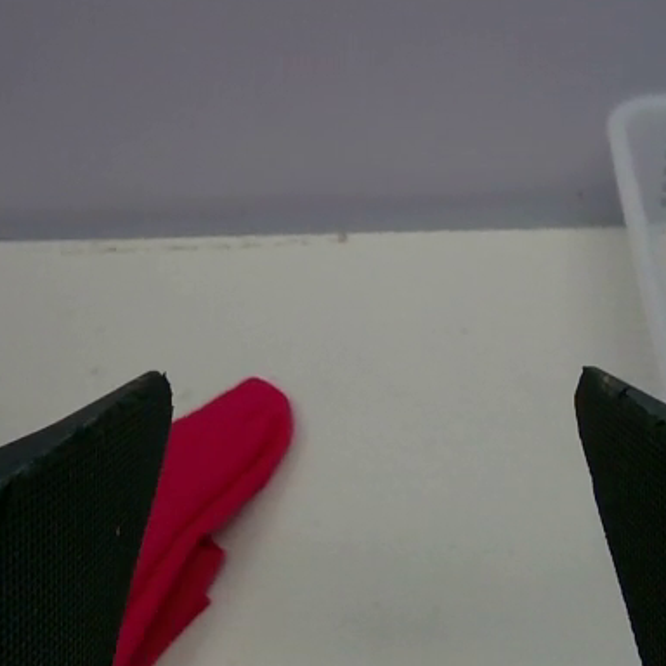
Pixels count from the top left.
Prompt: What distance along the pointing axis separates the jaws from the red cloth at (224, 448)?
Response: Around 12.7cm

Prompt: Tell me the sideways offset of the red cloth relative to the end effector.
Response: Left 10.2cm

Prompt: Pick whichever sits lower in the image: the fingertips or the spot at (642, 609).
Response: The spot at (642, 609)

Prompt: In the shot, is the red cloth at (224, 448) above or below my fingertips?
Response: Below

